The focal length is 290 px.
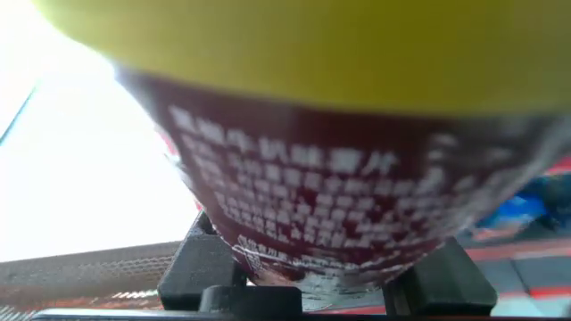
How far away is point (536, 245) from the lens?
0.989ft

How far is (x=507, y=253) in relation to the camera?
29.9 cm

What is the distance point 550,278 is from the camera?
29.3cm
